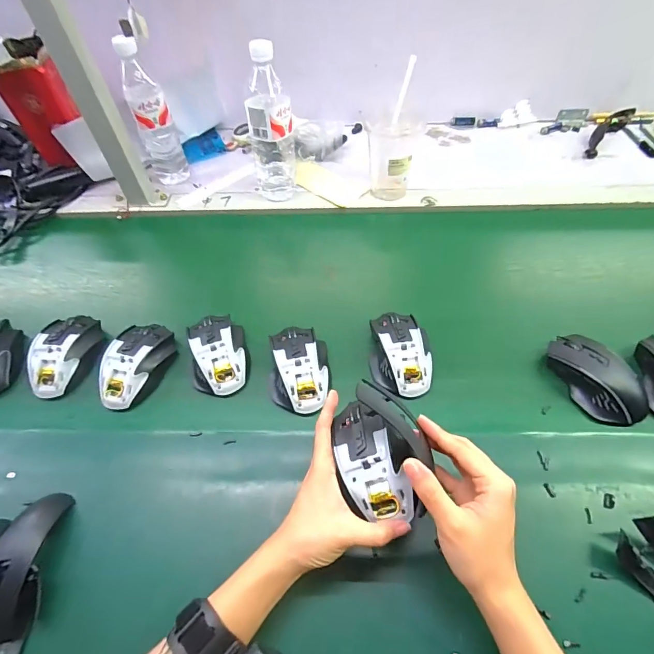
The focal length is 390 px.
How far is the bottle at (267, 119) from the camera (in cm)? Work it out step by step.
Opposite edges: (257, 38), (282, 201)
Physical span ≈ 26.2 cm
Span in pixels = √((282 − 257)² + (201 − 38)²) = 165 px
Depth = focal length × physical span ÷ span in pixels = 390 × 26.2 ÷ 165 = 61.9 cm
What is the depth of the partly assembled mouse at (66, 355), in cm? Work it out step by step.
Opposite edges: (92, 317), (36, 396)
Physical span ≈ 12.5 cm
Span in pixels = √((92 − 36)² + (396 − 317)²) = 97 px
Depth = focal length × physical span ÷ span in pixels = 390 × 12.5 ÷ 97 = 50.3 cm
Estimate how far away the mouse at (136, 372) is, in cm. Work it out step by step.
Opposite edges: (161, 325), (105, 408)
Physical span ≈ 12.4 cm
Span in pixels = √((161 − 105)² + (408 − 325)²) = 100 px
Depth = focal length × physical span ÷ span in pixels = 390 × 12.4 ÷ 100 = 48.4 cm
